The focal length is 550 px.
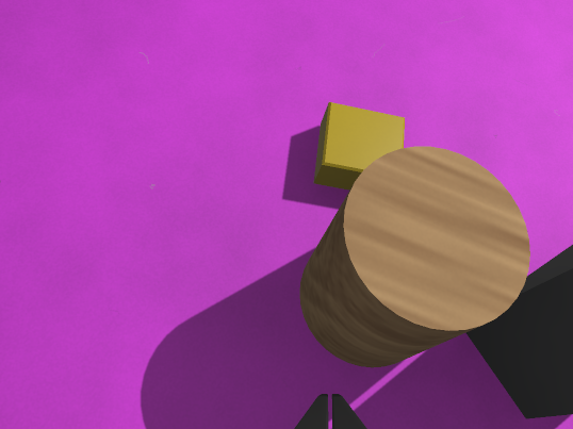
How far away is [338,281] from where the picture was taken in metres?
0.12

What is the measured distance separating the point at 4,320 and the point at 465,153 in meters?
0.15

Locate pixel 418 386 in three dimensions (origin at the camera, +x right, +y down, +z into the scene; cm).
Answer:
(3.9, 5.1, 16.0)

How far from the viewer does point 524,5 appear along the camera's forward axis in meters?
0.23

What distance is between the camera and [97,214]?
166 millimetres

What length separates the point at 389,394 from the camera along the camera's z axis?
0.518ft

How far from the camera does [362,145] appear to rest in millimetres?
173

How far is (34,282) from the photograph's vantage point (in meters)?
0.16

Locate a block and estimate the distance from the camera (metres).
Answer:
(354, 143), 0.173 metres

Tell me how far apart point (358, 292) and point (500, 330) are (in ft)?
0.19

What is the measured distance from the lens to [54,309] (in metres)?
0.15

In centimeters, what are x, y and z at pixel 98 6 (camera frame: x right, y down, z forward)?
(-6.4, -7.1, 19.5)

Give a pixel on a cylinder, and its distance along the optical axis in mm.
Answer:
[414,258], 116 mm

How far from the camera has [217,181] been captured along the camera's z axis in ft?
0.58

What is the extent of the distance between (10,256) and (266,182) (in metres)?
0.08

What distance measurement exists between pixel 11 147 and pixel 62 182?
0.02 m
